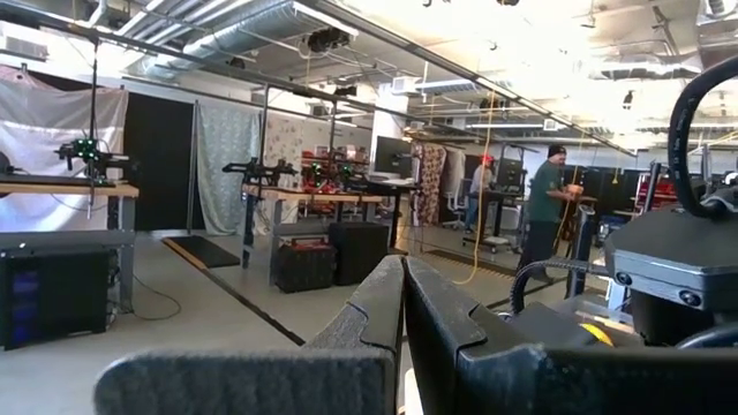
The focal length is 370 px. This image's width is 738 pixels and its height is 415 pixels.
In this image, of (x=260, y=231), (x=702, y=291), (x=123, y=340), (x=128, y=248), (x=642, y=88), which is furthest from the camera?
(x=642, y=88)

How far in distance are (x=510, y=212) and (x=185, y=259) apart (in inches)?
170.64

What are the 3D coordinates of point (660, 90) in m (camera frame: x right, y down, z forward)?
(3.795, -1.577, 4.850)

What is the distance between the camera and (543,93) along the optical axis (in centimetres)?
541.1

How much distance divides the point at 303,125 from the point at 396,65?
5.370ft

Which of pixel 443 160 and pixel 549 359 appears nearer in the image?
pixel 549 359

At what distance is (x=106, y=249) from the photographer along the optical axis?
2.340m

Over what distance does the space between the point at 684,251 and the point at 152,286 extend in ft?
11.778

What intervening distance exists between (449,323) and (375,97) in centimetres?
600.3

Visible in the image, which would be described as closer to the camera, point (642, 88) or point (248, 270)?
point (248, 270)

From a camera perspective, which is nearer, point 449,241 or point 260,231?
point 260,231

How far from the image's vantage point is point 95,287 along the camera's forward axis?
2.285 m

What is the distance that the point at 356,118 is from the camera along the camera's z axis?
18.815 feet

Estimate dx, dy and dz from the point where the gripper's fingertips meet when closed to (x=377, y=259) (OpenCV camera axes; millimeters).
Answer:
(55, 495, 3777)

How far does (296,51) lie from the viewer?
5.268m

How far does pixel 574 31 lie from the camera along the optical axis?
3981 millimetres

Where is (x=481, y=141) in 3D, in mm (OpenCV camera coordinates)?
(1660, -1045, 5629)

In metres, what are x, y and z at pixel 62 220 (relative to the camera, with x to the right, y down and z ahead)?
(-2.307, 0.077, 2.760)

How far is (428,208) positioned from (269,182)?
101.27 inches

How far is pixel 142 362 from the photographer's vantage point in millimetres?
35

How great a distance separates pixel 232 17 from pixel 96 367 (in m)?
3.741

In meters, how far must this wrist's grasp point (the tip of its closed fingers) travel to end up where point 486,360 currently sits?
0.060

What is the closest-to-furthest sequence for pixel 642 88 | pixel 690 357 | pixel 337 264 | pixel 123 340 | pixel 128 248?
pixel 690 357
pixel 123 340
pixel 128 248
pixel 337 264
pixel 642 88

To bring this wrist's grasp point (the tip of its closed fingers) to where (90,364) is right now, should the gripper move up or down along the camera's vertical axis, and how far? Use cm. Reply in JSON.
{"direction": "down", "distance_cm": 78.8}

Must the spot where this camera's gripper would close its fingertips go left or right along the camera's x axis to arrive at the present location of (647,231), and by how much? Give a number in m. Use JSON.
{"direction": "right", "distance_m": 0.136}

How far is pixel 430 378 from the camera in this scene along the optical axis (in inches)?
2.96

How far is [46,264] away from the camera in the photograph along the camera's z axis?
208.9 cm
